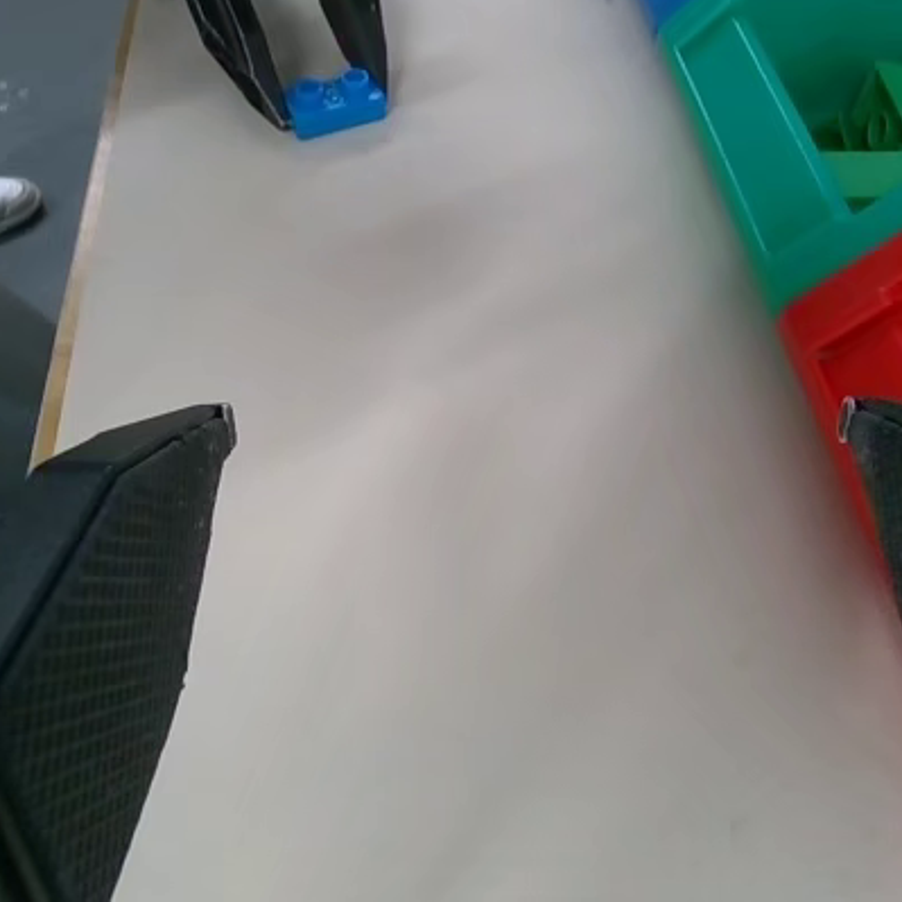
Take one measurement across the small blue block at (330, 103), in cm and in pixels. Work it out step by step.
Actual size: about 3.1 cm
Edges: (292, 113), (382, 90)
Apparent size = sqrt((382 - 292)^2 + (113 - 90)^2) = 93 px
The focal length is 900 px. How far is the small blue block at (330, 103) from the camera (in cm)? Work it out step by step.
Depth = focal length * actual size / apparent size = 900 * 3.1 / 93 = 30.0 cm
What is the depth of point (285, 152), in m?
0.300
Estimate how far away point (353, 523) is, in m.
0.219
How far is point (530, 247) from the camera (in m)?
0.278
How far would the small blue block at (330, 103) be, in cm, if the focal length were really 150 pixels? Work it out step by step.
Depth = focal length * actual size / apparent size = 150 * 3.1 / 93 = 5.0 cm
